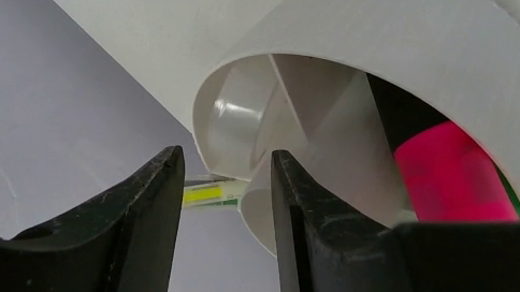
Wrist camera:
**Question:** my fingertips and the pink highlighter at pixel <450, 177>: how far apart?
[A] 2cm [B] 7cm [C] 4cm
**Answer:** B

